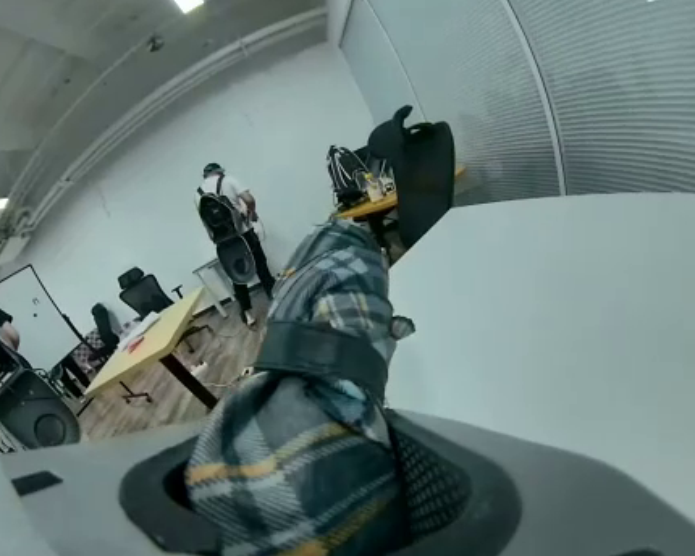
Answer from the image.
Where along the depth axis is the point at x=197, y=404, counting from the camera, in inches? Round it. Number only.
60
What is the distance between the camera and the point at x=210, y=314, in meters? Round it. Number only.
3.09
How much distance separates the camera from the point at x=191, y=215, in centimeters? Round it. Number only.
271
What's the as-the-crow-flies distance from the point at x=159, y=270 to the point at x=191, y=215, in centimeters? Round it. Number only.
96
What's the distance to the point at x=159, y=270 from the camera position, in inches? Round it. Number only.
112
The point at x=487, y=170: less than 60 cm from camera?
No.
